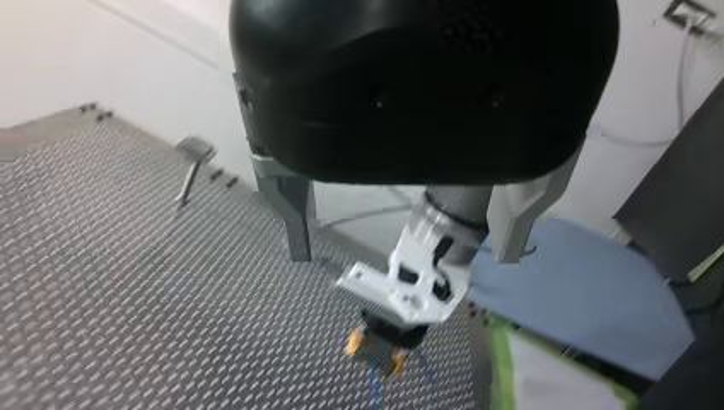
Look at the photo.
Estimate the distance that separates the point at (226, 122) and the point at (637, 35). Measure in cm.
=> Around 108.8 cm.
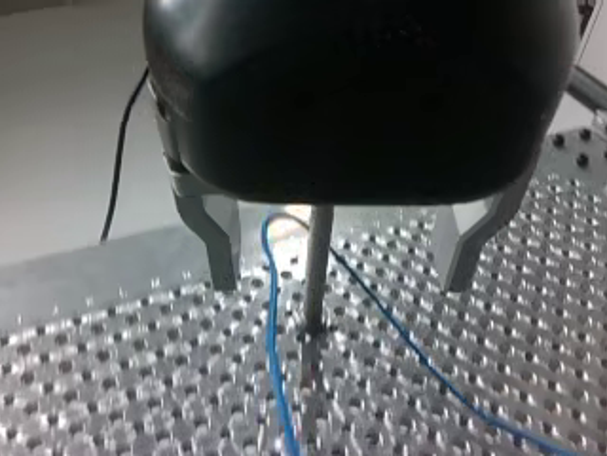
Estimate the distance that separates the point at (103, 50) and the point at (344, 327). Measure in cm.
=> Around 187.8 cm.
